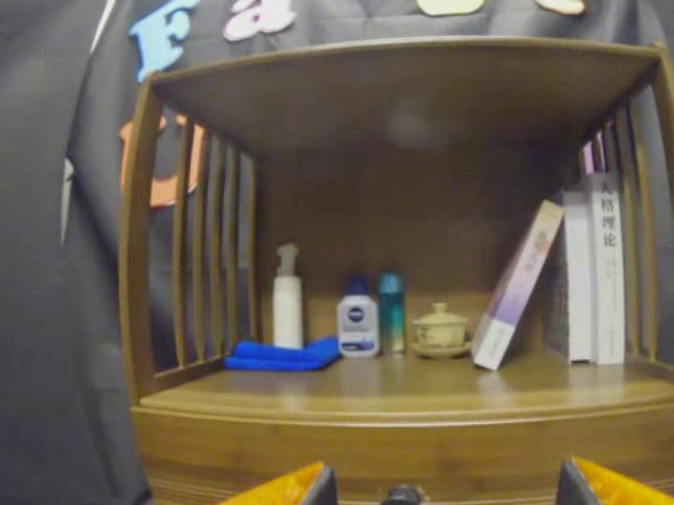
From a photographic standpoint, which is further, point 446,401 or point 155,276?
point 155,276

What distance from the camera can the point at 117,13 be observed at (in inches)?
55.08

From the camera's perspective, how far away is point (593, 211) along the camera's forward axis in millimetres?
495

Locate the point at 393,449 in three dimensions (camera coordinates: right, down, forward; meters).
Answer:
(0.040, 0.185, 0.350)

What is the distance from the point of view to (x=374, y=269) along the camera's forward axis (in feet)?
2.395

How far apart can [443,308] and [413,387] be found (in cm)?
21.6

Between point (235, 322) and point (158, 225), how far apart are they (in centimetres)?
63.5

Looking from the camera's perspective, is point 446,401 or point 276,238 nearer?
point 446,401

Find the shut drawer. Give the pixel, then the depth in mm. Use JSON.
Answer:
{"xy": [438, 466], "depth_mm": 339}

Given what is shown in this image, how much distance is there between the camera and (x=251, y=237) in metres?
0.748

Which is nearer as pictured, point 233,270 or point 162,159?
point 233,270

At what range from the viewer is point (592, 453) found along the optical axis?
0.309m

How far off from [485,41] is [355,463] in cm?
45.9

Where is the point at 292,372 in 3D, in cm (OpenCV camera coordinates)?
(-6.1, 17.1, 56.8)

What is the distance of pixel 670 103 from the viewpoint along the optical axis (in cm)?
33.7

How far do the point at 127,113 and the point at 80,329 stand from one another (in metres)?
0.735

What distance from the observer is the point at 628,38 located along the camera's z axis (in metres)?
1.063

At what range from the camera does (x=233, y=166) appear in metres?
0.697
